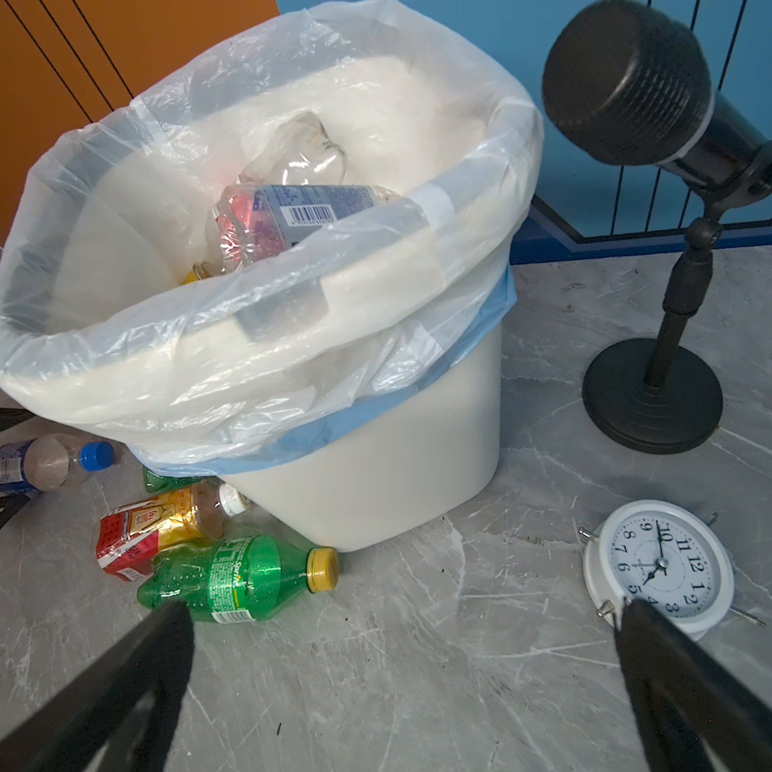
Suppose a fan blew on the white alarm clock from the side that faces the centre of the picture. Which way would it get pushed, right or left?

right

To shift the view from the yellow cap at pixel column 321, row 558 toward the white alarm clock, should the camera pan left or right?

right

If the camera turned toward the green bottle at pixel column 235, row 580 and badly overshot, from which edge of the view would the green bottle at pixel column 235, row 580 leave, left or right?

right

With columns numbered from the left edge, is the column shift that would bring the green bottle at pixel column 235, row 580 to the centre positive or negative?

positive

